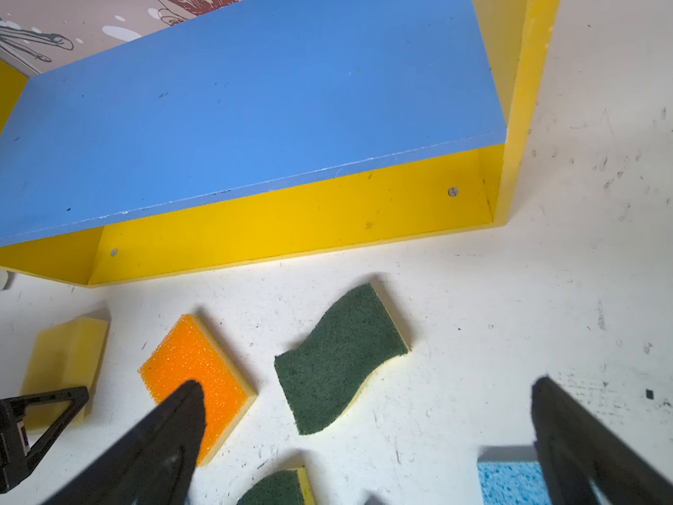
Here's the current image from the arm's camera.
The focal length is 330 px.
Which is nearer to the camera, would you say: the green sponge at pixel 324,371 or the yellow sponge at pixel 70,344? green sponge
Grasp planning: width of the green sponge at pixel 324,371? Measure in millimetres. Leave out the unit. 61
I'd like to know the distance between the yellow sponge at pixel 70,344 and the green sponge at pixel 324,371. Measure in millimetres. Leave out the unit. 301
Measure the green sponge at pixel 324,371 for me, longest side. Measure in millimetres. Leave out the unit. 110
